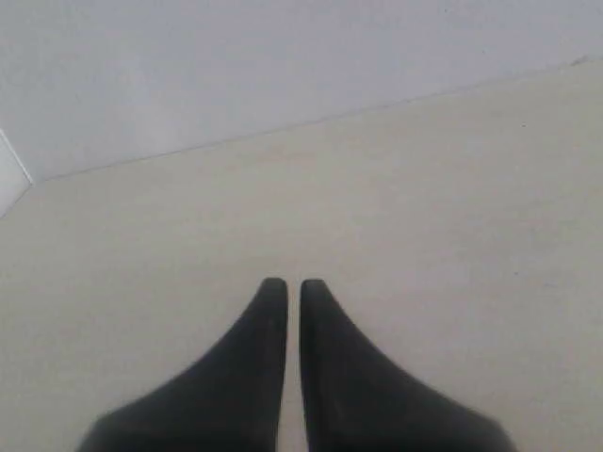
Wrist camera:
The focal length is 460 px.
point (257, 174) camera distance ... 58.2 cm
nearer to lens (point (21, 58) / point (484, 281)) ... Point (484, 281)
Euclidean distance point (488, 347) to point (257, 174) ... 35.3 cm
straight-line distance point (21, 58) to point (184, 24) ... 21.3 cm
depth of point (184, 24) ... 57.9 cm
